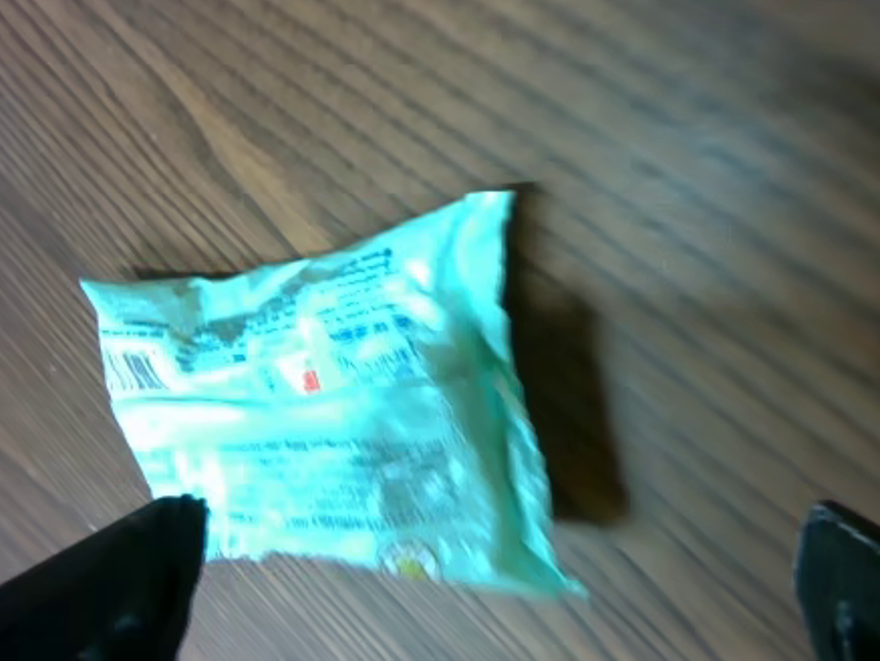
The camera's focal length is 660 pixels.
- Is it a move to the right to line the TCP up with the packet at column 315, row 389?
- No.
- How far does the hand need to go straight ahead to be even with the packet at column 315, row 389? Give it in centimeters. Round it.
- 5 cm.
